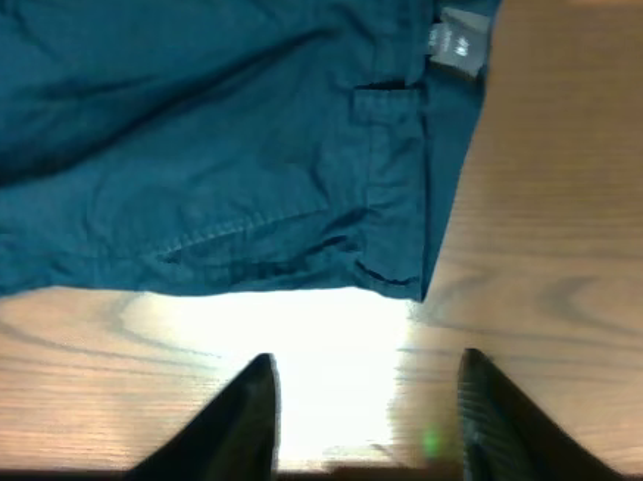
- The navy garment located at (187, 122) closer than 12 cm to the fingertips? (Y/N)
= N
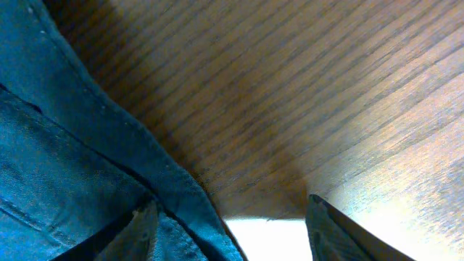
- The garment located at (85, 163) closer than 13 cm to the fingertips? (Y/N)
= Y
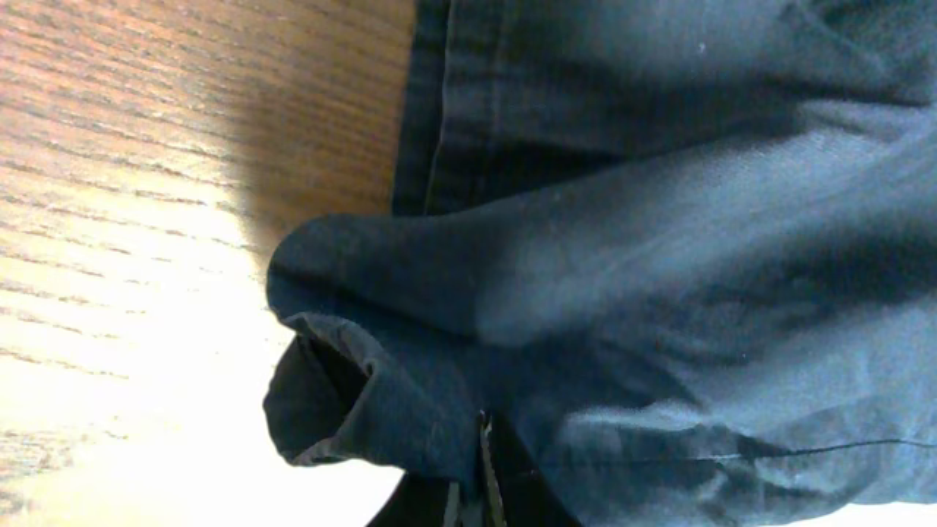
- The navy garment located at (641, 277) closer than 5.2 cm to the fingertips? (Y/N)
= N
